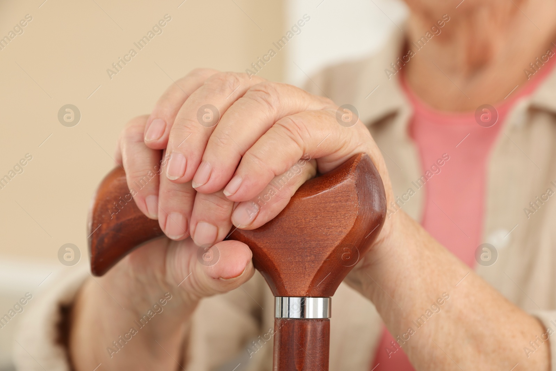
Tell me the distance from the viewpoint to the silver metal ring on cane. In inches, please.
9.8in
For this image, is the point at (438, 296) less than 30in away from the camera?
Yep
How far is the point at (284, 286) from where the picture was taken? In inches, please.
9.9in
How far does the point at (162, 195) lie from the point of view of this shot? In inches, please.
10.3in
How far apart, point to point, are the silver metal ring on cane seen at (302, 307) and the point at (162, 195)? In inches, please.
2.9in
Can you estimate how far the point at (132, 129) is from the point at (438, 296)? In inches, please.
6.2in
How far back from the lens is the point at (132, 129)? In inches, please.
10.9in
